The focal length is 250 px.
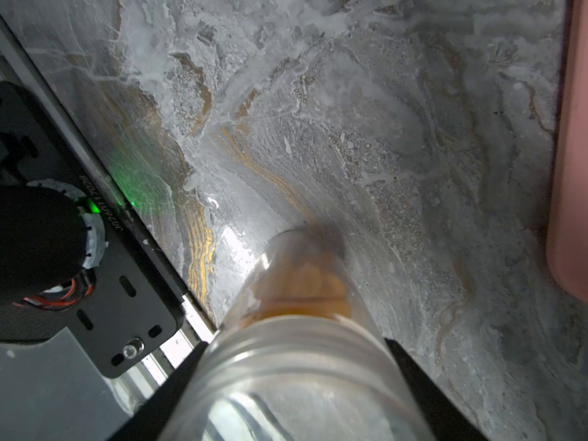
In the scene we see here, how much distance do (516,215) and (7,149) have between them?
1.108 feet

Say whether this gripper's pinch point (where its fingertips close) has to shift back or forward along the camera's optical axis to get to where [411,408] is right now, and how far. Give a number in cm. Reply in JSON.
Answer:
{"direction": "back", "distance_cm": 2.5}

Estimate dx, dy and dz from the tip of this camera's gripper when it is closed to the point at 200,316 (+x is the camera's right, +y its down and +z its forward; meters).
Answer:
(-0.071, 0.017, 0.087)

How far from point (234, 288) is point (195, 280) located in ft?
0.094

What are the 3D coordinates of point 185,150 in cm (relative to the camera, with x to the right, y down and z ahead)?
(-7.6, -4.6, 17.4)

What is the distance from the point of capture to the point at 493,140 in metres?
0.160

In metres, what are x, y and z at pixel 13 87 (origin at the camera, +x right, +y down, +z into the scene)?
(-0.185, -0.082, 0.165)

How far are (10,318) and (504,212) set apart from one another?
1.153 ft

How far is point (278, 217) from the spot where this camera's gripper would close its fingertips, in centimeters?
9.4

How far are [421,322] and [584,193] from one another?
0.131 meters

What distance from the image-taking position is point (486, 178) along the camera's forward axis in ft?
0.534

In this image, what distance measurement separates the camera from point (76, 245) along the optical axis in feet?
0.504

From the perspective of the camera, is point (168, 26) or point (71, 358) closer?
point (168, 26)

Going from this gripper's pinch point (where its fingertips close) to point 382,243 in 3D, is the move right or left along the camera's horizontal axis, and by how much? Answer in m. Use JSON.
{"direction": "right", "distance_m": 0.059}

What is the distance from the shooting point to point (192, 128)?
6.78 inches

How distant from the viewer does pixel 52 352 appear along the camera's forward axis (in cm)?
18.8

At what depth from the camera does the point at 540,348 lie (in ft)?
0.562

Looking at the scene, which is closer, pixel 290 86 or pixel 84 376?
pixel 290 86

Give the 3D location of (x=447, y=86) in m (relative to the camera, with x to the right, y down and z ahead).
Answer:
(0.102, -0.082, 0.159)

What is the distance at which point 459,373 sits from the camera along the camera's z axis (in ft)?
0.578

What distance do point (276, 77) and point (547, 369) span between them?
26.9 cm

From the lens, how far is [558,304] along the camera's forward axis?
0.168 meters

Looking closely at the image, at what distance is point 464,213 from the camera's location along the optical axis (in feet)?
0.544

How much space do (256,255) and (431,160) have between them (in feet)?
0.444
